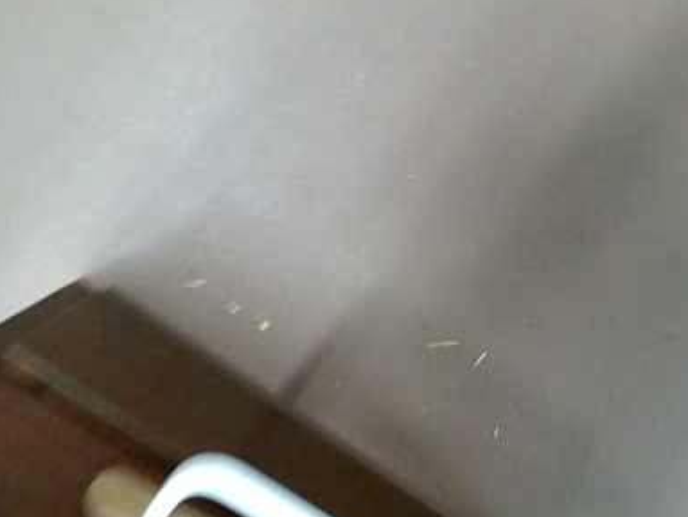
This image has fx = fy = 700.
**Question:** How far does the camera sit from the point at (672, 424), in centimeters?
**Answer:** Approximately 40.0 cm.

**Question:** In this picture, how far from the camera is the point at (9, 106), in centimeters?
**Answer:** Approximately 37.3 cm.

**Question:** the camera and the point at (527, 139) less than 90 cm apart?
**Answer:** Yes.

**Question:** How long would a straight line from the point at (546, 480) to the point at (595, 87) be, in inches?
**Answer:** Approximately 9.1 in.

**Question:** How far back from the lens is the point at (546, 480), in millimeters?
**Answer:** Approximately 408 mm.

